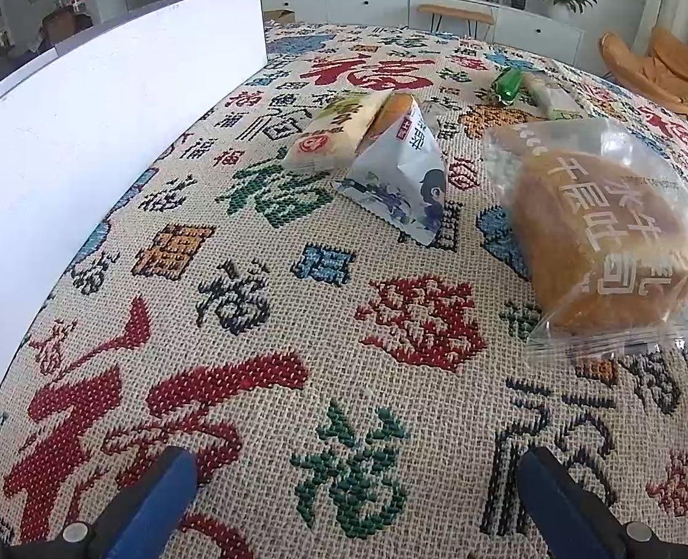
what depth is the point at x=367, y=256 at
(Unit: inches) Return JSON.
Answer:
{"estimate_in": 6.2}
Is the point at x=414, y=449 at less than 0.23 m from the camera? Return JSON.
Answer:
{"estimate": true}
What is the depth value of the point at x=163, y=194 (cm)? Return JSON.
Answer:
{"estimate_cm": 19.7}
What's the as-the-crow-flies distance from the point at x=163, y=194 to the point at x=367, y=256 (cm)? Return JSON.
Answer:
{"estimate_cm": 12.6}
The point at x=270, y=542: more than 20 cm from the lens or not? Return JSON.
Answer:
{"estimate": false}
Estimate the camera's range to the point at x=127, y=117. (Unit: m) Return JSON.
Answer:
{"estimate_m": 0.185}
